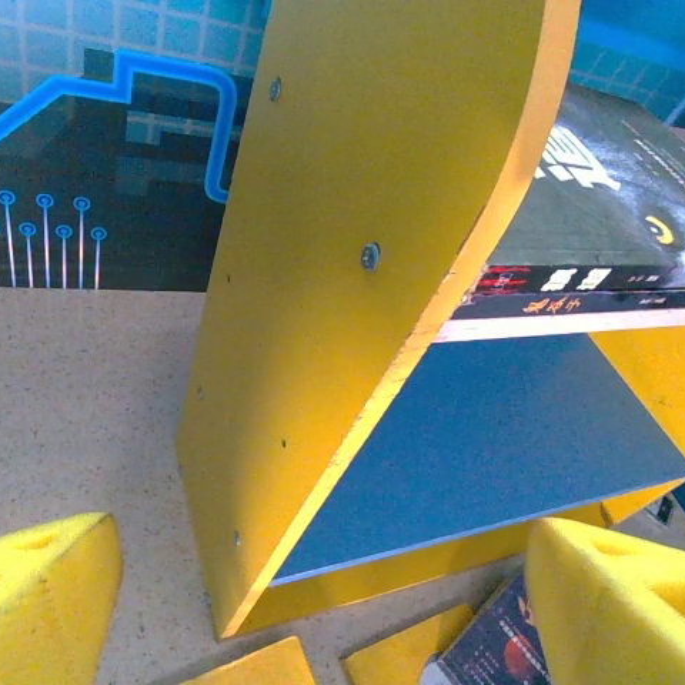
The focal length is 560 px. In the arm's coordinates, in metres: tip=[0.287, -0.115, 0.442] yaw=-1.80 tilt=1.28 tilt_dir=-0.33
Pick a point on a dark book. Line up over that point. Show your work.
Dark book: at (625, 210)
Going straight down, the gripper lands: below the image
Gap right in the image ≈ 0.129 m
Gap up in the image ≈ 0.160 m
Image right, in the arm's axes = (cos(yaw), sin(yaw)) = (cos(-1.80), sin(-1.80)) = (-0.227, -0.974)
Image up, in the arm's axes = (-sin(yaw), cos(yaw)) = (0.974, -0.227)
Move = gap right * image right + gap up * image up = 0.129 * (-0.227, -0.974) + 0.160 * (0.974, -0.227) = (0.127, -0.162) m
Target = tip + move = (0.287, -0.115) + (0.127, -0.162) = (0.414, -0.277) m
Length of the move = sqrt(0.127^2 + (-0.162)^2) = 0.206 m
Lined up to begin with (within 0.02 m)? 0.206 >= 0.02, so no
